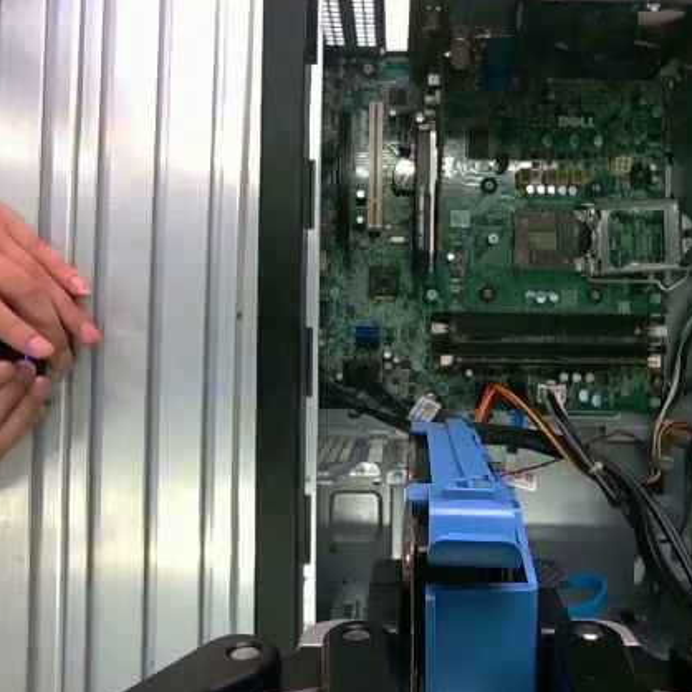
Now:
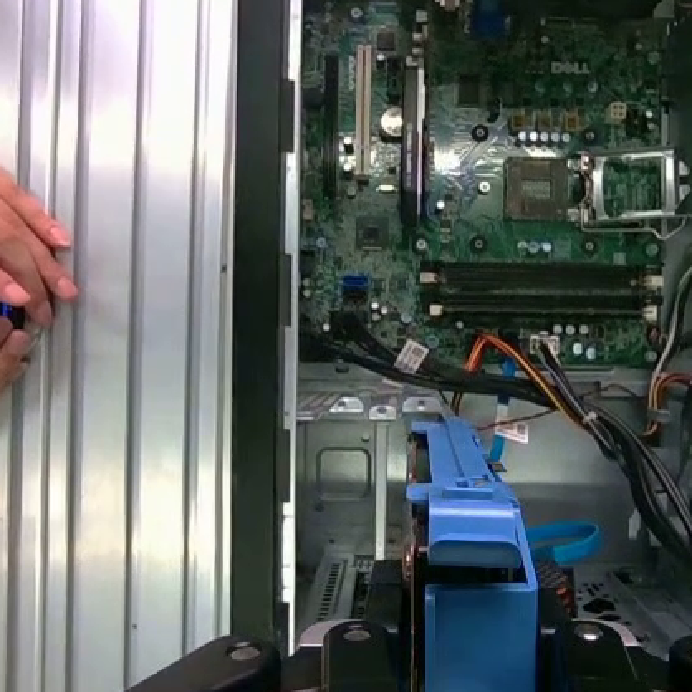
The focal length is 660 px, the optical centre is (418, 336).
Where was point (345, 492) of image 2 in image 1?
[357, 534]
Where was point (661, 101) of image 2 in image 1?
[665, 153]
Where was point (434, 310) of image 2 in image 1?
[445, 360]
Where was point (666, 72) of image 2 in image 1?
[669, 124]
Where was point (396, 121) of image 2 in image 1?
[408, 175]
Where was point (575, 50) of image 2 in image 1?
[581, 104]
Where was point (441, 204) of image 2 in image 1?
[451, 256]
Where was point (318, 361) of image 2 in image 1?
[331, 408]
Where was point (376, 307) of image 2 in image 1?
[388, 356]
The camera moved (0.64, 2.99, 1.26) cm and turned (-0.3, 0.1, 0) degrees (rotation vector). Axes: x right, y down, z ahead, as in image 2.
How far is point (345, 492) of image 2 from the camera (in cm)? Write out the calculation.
Same point in image 1: (357, 534)
Lens distortion: small
Without the rotation = (357, 534) rotated by (0.3, -0.1, 0) degrees = (356, 530)
Parallax in y = 530 − 492 = 38 px
Pixels from centre = 530 − 336 = 194 px
Depth = (focal length × move down − pixels from centre × move ahead) / parallax = (660 × 2.99 − 194 × 1.26) / 38 = (1973.4 − 244.44) / 38 = 1728.96 / 38 = 45.5 cm
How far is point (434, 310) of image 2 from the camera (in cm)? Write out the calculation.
Same point in image 1: (445, 360)
Lens distortion: small
Without the rotation = (445, 360) rotated by (0.3, -0.1, 0) degrees = (444, 357)
Parallax in y = 357 − 310 = 47 px
Pixels from centre = 357 − 336 = 21 px
Depth = (focal length × move down − pixels from centre × move ahead) / parallax = (660 × 2.99 − 21 × 1.26) / 47 = (1973.4 − 26.46) / 47 = 1946.94 / 47 = 41.4 cm
